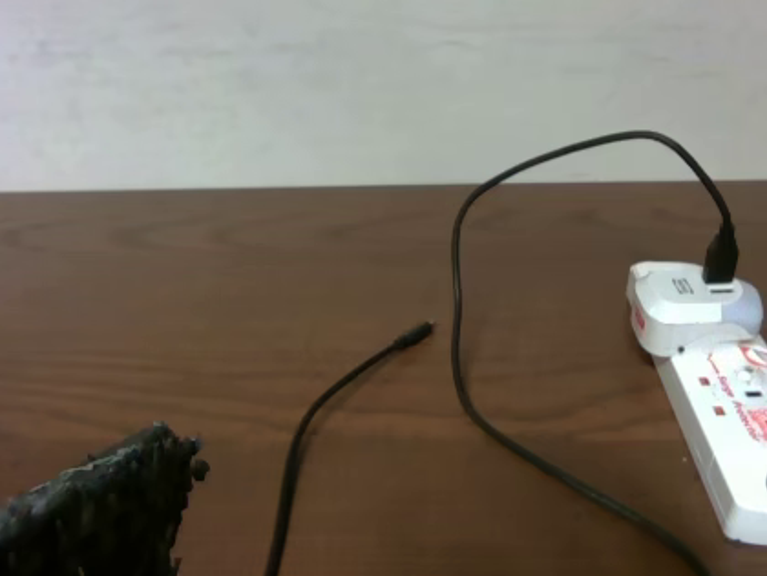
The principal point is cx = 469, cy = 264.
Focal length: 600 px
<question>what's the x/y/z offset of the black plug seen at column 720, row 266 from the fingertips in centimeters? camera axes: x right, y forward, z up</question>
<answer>[14.5, 24.5, 3.4]</answer>
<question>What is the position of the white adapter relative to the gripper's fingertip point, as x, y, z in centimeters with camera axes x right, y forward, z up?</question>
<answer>[12.7, 23.5, 0.4]</answer>
